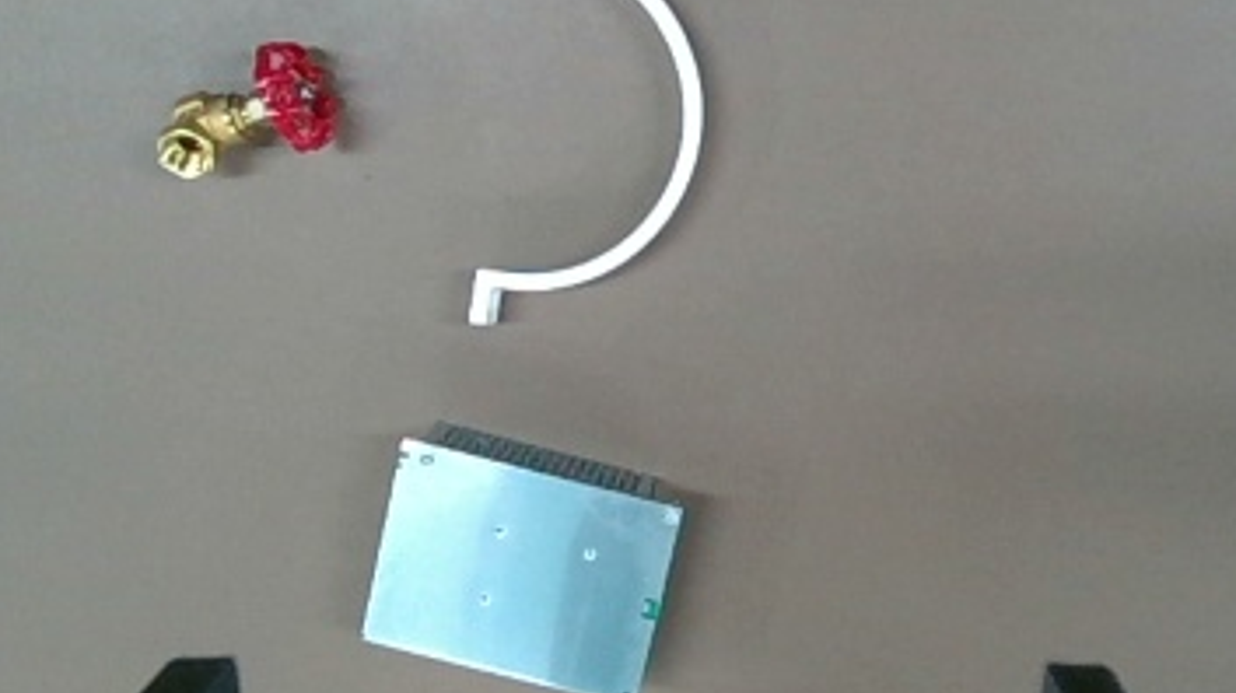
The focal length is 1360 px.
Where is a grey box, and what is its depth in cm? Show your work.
Location: (523, 558)
Endpoints: (388, 528), (663, 597)
Span in the image = √((663 − 388)² + (597 − 528)²) = 284 px
Actual span ≈ 12.9 cm
Depth = focal length × actual span / span in the image = 1360 × 12.9 / 284 = 61.8 cm
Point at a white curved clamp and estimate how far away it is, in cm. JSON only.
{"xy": [491, 281], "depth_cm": 61.4}
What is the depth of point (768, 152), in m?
0.625
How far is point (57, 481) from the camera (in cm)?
65.6
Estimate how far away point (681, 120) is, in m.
0.625
